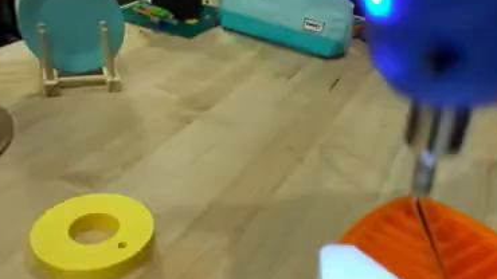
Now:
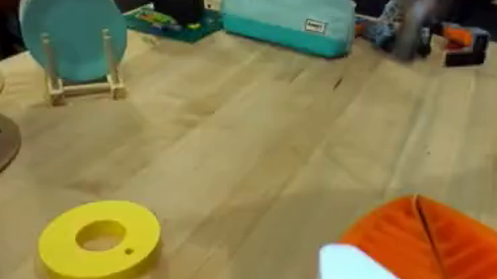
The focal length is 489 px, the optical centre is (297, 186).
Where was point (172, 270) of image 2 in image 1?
[165, 264]
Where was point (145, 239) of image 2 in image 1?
[139, 233]
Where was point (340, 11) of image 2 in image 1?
[339, 11]
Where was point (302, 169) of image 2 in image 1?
[298, 168]
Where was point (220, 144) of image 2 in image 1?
[216, 140]
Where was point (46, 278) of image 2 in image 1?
[37, 269]
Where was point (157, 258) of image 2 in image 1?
[151, 252]
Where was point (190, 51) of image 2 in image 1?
[186, 46]
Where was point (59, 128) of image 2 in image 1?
[53, 119]
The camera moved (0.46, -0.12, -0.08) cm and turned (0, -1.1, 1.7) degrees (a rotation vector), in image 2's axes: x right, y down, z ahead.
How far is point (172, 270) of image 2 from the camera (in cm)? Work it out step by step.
Same point in image 1: (165, 264)
Lens distortion: small
With the camera's turn undone = (165, 264) rotated by (0, 1.1, -1.7) degrees = (177, 267)
Parallax in x = 177 − 172 = 5 px, too small to triangulate
Depth by eye ≈ 37.9 cm
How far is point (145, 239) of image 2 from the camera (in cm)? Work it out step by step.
Same point in image 1: (139, 233)
Lens distortion: small
With the camera's turn undone = (139, 233) rotated by (0, 1.1, -1.7) degrees = (151, 237)
Parallax in x = 151 − 145 = 6 px, too small to triangulate
Depth by eye ≈ 38.3 cm
